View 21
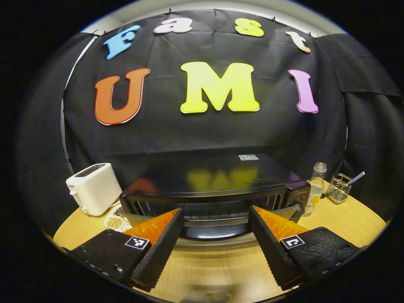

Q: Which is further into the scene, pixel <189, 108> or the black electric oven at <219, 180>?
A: pixel <189, 108>
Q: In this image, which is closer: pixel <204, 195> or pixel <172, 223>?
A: pixel <172, 223>
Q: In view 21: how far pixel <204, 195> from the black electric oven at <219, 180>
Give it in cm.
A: about 5.0 cm
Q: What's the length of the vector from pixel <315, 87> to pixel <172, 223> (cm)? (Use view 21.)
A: about 89.1 cm
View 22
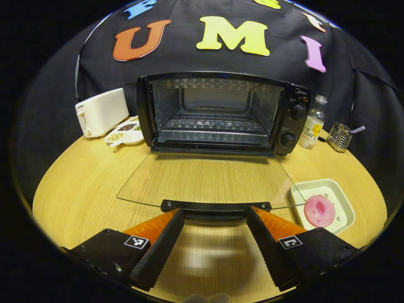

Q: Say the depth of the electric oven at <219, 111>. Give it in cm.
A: about 41.9 cm
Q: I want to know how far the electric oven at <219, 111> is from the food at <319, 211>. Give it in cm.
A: about 41.2 cm
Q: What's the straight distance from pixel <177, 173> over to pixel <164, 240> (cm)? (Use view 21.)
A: about 18.5 cm
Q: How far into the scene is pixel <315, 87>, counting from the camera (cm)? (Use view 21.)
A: about 46.5 cm
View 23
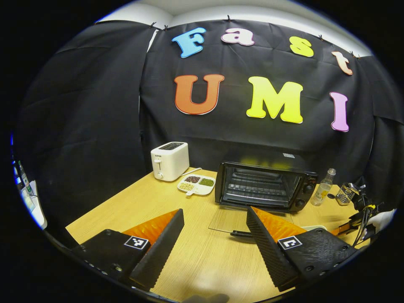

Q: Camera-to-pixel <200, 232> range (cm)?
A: about 32.7 cm
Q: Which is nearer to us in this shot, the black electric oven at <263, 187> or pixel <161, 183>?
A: the black electric oven at <263, 187>
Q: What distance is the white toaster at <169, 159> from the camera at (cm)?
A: about 54.8 cm
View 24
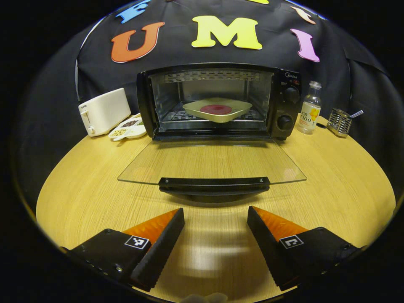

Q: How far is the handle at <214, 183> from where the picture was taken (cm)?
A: about 14.9 cm
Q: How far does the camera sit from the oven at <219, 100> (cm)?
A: about 37.0 cm
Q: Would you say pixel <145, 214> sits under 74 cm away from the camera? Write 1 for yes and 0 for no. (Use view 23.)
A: 1
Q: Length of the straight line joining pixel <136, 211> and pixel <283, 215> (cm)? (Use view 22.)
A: about 23.1 cm
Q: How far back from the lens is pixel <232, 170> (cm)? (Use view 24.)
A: about 22.3 cm
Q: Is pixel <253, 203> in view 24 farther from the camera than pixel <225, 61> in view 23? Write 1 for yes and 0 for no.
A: 0
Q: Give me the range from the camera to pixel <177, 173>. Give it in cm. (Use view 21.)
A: about 26.3 cm
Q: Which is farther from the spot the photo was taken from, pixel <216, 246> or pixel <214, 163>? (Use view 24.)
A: pixel <214, 163>
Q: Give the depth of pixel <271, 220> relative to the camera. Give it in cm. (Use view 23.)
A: about 9.9 cm
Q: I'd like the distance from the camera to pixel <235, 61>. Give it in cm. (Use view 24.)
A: about 45.3 cm
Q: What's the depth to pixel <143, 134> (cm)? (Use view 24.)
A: about 35.2 cm
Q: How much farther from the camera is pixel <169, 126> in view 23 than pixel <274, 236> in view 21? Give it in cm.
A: 72.0 cm
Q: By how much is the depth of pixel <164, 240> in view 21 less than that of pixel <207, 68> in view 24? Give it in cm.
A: 11.8 cm
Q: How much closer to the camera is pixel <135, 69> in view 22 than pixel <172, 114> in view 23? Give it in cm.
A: 32.7 cm
